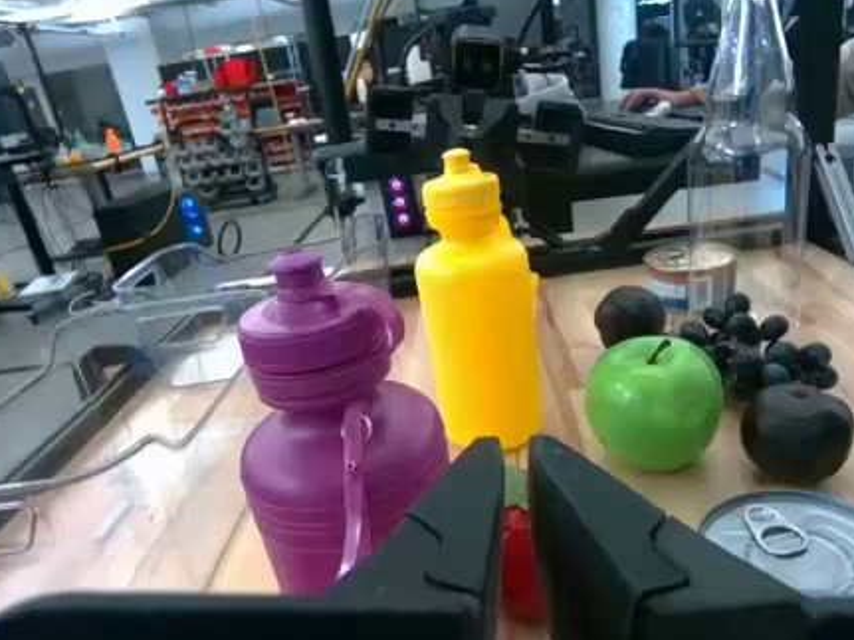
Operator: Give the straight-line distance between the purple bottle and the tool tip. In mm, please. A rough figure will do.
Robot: 100 mm in a straight line.
